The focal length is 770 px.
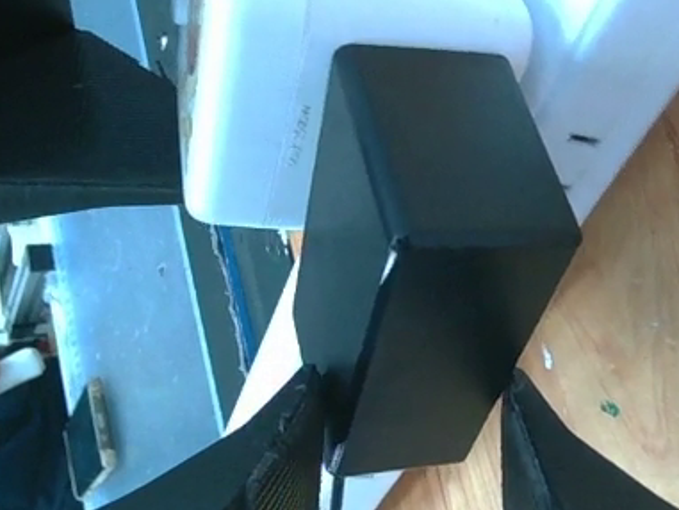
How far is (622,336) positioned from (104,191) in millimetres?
126

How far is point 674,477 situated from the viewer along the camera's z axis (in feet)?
0.571

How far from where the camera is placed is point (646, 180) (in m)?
0.176

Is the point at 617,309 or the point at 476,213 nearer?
the point at 476,213

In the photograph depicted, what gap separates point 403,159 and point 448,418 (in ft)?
0.163

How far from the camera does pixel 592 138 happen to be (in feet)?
0.490

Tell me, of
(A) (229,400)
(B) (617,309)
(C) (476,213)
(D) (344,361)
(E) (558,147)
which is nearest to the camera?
(C) (476,213)

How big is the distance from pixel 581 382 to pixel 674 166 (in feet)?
0.209

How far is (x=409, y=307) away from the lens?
0.110m

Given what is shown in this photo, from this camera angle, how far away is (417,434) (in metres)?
0.136

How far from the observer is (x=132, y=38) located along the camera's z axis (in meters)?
0.523

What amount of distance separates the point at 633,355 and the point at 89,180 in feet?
0.433

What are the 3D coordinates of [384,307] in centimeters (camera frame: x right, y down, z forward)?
(0.7, 0.8, 11.0)

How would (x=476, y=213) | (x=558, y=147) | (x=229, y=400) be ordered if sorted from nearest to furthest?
1. (x=476, y=213)
2. (x=558, y=147)
3. (x=229, y=400)

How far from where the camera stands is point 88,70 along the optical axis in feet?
0.649

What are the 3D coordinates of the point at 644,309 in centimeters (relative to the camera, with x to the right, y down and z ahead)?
(7.5, 1.3, 17.9)

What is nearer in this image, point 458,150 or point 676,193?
point 458,150

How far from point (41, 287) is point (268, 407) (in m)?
0.809

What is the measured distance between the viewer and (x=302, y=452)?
111mm

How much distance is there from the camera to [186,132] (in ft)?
0.504

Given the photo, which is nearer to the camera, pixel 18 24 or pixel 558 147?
pixel 558 147

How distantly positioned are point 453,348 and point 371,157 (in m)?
0.032

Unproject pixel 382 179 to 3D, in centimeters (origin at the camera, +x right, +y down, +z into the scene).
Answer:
(0.6, -1.1, 10.9)
